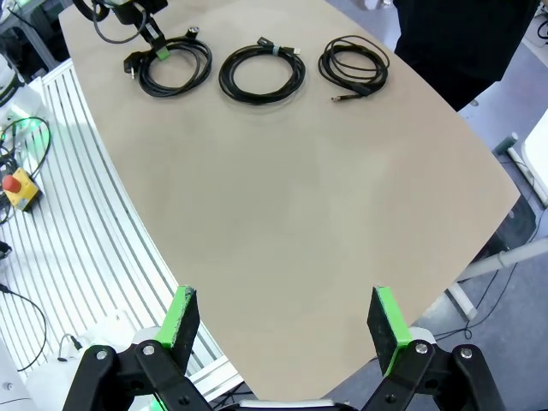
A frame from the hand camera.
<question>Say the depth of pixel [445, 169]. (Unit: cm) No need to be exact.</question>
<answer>49 cm</answer>
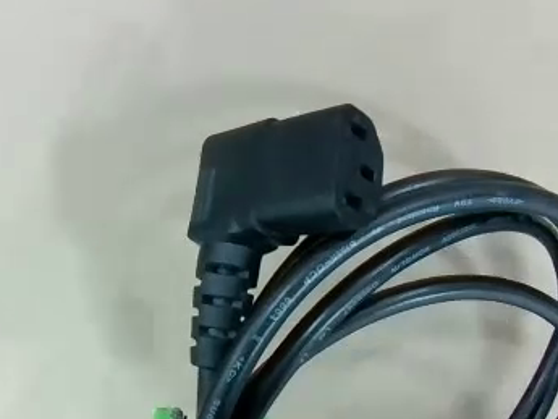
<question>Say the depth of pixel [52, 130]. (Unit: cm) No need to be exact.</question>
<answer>16 cm</answer>
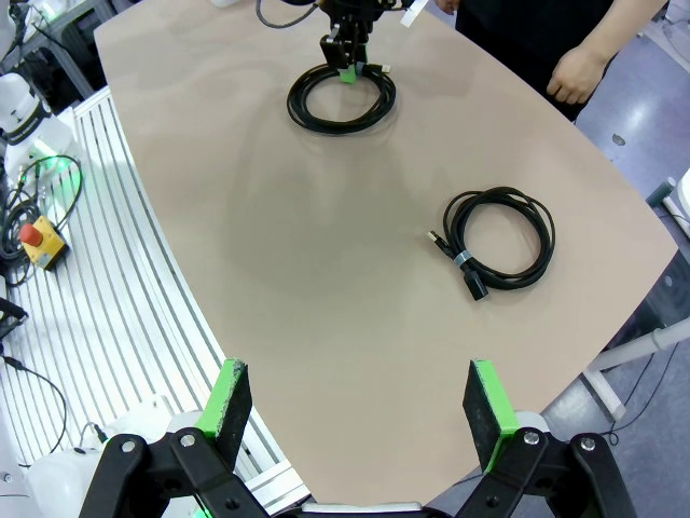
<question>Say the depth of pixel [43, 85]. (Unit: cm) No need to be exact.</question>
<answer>181 cm</answer>
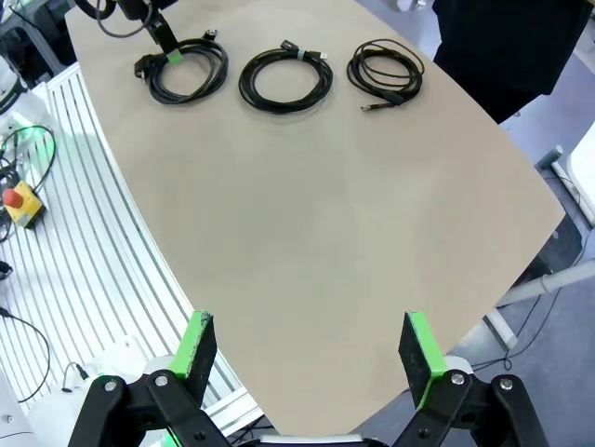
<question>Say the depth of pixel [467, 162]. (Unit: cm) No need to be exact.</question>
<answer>50 cm</answer>
